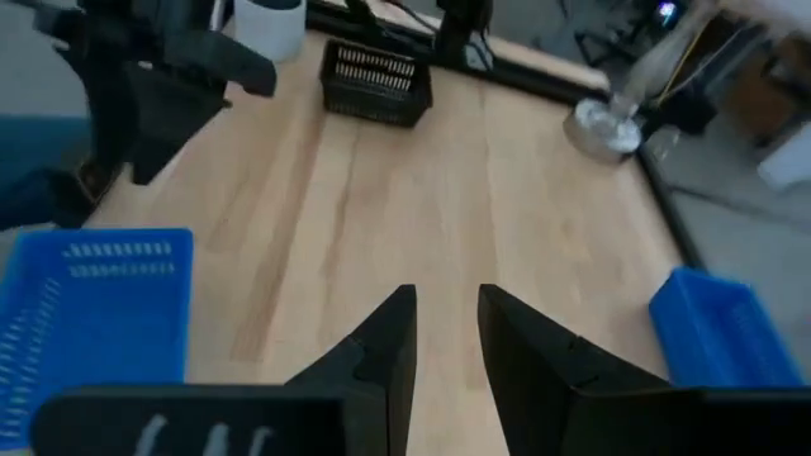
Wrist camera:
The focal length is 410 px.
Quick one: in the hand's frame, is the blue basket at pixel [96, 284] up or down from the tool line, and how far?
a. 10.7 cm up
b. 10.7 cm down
b.
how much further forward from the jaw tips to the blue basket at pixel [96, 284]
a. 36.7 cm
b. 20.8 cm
b.
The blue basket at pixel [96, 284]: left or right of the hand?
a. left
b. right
a.
